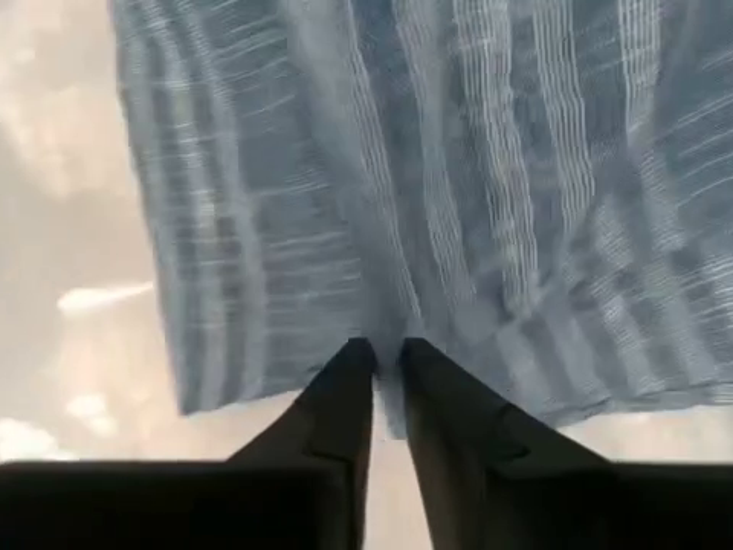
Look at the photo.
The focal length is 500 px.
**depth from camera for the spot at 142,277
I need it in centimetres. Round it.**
approx. 21 cm

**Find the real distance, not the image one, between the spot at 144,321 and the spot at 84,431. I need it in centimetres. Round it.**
approx. 7 cm

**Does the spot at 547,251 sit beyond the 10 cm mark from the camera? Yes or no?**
yes

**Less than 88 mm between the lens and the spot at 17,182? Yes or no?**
no

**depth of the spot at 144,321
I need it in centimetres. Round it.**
approx. 21 cm

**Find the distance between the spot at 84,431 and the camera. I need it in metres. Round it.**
approx. 0.23 m

